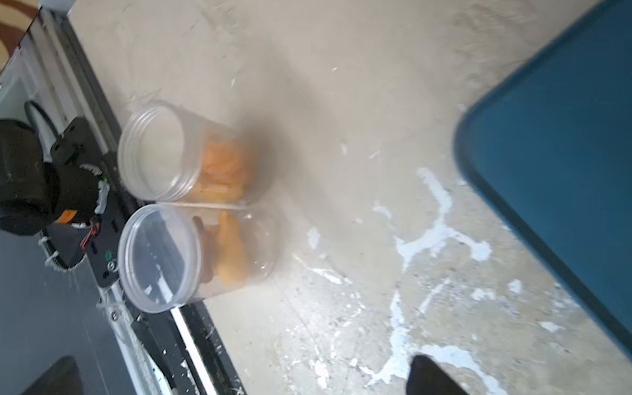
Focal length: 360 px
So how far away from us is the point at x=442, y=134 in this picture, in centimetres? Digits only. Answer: 29.3
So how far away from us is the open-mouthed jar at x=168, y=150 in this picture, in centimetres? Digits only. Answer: 22.6
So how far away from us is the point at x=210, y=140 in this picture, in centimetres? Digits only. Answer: 25.8
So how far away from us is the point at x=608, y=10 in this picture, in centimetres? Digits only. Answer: 26.5
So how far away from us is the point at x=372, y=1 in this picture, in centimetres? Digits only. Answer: 31.5
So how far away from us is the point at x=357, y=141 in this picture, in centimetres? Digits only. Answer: 31.2
